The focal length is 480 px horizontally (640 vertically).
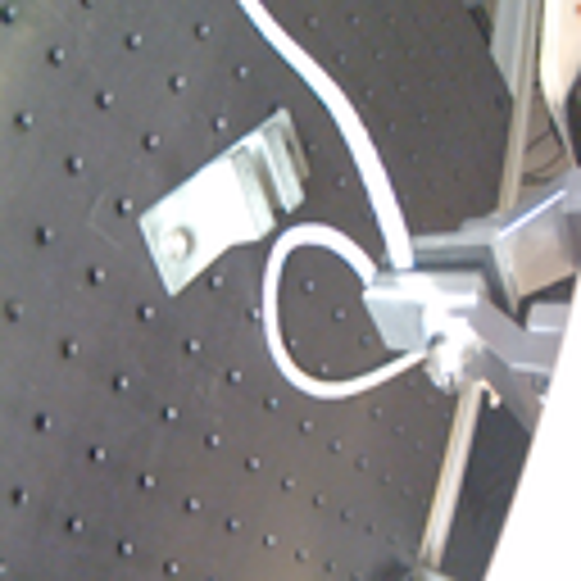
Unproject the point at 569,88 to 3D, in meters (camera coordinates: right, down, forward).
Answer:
(0.357, -0.190, 0.514)

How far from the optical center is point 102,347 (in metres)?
0.182

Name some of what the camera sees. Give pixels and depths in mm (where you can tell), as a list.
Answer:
- cable [274,338]
- metal fixture clip [224,206]: 203 mm
- black pegboard [138,433]: 192 mm

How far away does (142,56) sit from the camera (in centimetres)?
19.1

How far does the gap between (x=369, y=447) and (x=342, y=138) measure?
136 mm

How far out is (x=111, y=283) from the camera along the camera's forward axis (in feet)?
0.605

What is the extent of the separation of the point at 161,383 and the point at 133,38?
0.113 metres

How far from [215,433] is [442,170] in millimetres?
208

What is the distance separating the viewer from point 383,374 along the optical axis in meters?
0.266

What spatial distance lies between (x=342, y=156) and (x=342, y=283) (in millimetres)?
53

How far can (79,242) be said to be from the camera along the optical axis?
6.94 inches

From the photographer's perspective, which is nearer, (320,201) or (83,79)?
(83,79)

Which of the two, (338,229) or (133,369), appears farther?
(338,229)

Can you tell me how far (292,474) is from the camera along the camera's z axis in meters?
0.241

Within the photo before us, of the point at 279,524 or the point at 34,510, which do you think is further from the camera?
the point at 279,524

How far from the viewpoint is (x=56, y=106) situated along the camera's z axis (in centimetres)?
16.9

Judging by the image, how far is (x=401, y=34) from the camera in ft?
0.961

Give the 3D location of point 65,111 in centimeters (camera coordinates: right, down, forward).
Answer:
(-8.8, -5.3, 17.2)
